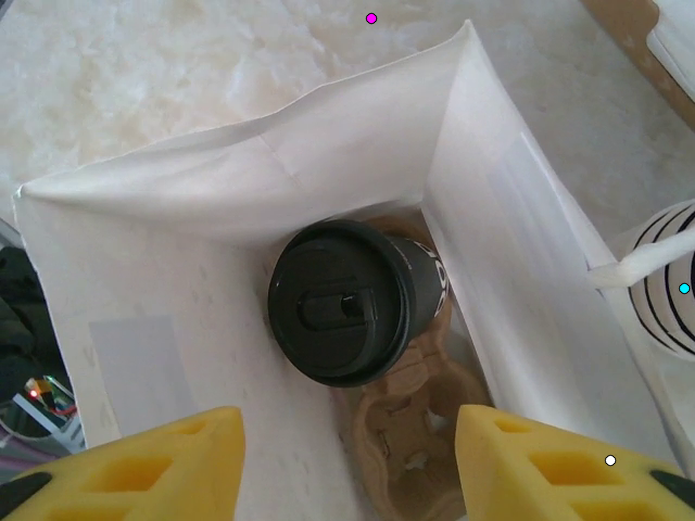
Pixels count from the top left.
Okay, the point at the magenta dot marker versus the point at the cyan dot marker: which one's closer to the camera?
The point at the cyan dot marker.

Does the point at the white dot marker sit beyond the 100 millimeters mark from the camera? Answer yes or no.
No.

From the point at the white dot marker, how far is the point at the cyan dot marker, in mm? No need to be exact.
158 millimeters.

